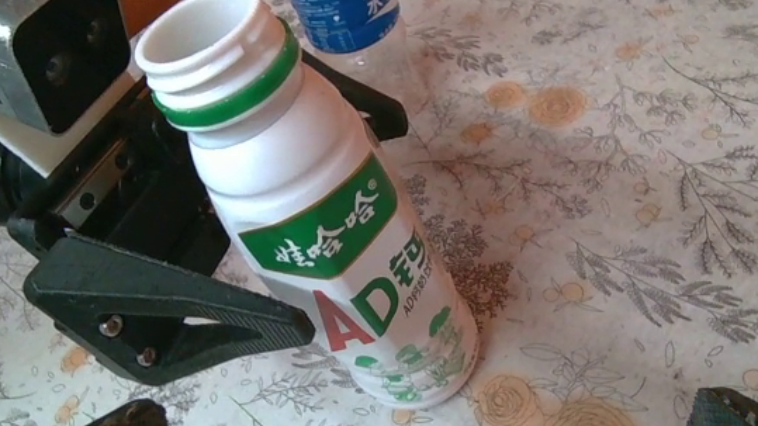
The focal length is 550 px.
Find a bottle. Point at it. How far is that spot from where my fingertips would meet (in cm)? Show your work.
Where the fingertips would meet: at (431, 421), depth ≈ 9.6 cm
Bottle: at (300, 183), depth ≈ 15.5 cm
Ahead = object depth - fingertip depth = 15.5 - 9.6 = 5.9 cm
Right of the fingertips ≈ -3.6 cm
Down from the fingertips ≈ -4.8 cm
Straight-line distance = sqrt(ahead^2 + right^2 + down^2) = sqrt(5.9^2 + (-3.6)^2 + (-4.8)^2) = 8.4 cm
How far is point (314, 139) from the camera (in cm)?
15.3
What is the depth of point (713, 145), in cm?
31.2
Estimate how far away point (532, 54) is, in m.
0.40
